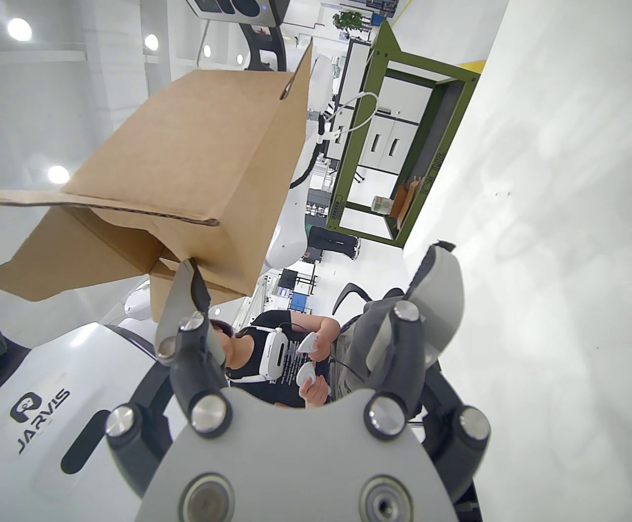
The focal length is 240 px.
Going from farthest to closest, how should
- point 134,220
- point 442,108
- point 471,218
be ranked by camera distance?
point 442,108
point 471,218
point 134,220

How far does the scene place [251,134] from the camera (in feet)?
0.334

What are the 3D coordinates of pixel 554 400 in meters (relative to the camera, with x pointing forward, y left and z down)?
(0.182, -0.214, 0.135)

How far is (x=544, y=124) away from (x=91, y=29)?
15.138 feet

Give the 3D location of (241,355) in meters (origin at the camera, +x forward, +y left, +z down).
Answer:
(0.797, 0.246, 0.371)

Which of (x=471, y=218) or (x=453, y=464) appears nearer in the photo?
(x=453, y=464)

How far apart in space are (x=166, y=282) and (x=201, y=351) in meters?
0.102

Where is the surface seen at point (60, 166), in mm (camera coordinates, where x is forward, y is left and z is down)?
(2864, 3355, -1070)

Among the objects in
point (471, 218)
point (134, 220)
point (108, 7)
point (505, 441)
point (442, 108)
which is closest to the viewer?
point (134, 220)

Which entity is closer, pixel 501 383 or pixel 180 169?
pixel 180 169

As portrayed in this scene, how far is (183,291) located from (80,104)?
4.571 m

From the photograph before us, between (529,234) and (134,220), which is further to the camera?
(529,234)

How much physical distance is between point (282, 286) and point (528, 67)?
5.463m

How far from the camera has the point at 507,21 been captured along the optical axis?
30.1 centimetres

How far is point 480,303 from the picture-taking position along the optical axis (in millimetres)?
299

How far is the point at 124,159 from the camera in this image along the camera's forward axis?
97mm

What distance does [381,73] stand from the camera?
0.646m

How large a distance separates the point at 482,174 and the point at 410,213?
0.568 metres

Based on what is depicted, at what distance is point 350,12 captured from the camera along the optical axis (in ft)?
9.784

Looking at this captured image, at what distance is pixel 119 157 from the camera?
0.321 feet

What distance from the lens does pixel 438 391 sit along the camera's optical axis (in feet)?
0.259

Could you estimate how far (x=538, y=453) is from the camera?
0.594 feet

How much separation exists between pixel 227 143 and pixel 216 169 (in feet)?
0.053
